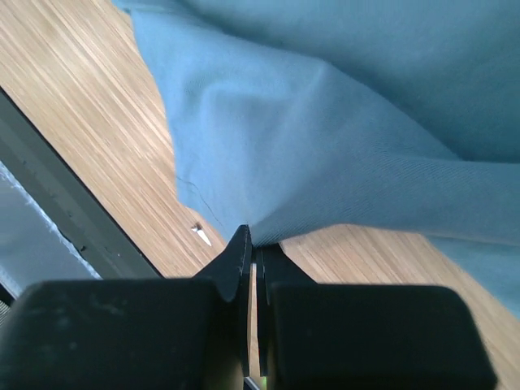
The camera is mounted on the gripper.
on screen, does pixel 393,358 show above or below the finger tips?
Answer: Below.
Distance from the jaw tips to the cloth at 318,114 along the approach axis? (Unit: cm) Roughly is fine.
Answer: 3cm.
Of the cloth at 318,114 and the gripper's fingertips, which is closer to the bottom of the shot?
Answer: The gripper's fingertips.
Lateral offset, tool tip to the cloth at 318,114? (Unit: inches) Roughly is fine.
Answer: Right: 1in.
